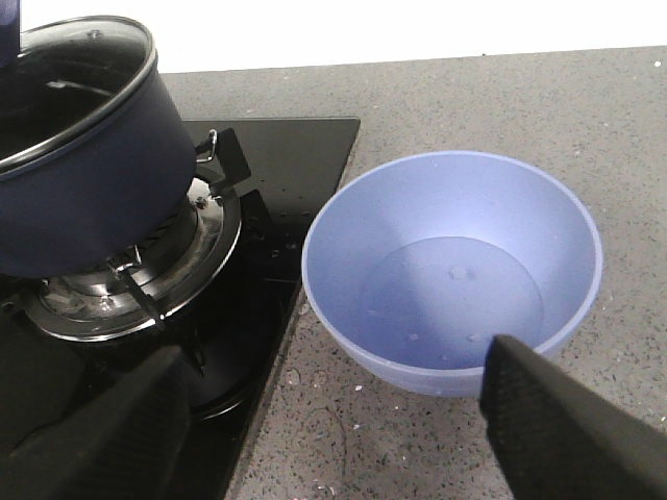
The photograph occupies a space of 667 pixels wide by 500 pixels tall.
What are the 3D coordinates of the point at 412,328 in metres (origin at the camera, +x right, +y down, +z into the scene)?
(0.044, 0.053, 0.301)

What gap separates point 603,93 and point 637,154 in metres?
0.081

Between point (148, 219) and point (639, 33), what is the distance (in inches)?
18.10

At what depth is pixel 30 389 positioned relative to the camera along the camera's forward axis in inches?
13.02

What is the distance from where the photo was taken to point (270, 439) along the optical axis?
0.285 m

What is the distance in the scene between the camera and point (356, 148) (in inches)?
17.63

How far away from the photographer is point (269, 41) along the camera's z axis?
0.560m

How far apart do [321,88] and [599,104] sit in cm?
25.7

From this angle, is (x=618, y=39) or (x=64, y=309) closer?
(x=64, y=309)

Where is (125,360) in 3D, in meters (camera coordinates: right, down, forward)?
(-0.137, 0.079, 0.332)

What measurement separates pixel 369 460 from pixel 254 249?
174 millimetres

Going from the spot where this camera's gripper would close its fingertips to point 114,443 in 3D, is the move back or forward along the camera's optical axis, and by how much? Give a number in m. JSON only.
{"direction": "back", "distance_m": 0.038}

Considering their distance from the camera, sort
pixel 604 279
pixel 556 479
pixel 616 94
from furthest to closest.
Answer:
pixel 616 94 → pixel 604 279 → pixel 556 479

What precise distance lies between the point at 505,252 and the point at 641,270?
80 millimetres

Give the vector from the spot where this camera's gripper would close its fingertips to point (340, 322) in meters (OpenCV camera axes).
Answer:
(0.001, 0.014, 0.165)

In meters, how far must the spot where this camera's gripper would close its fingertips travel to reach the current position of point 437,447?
0.173

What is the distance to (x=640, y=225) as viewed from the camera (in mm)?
333

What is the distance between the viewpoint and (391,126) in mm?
458

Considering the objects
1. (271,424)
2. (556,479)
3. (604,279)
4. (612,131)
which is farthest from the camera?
(612,131)

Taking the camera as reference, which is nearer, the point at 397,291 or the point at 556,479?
the point at 556,479

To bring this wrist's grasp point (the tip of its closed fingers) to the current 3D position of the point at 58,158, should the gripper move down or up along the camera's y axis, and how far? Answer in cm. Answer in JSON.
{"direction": "up", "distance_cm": 7.2}

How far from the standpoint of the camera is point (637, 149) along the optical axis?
378 mm

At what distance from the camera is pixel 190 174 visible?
0.342m

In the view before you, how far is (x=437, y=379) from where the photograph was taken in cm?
21.5

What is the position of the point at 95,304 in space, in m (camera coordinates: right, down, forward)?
(-0.169, 0.046, 0.359)

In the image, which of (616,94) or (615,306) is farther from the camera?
(616,94)

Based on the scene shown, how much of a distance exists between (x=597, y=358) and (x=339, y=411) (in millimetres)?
144
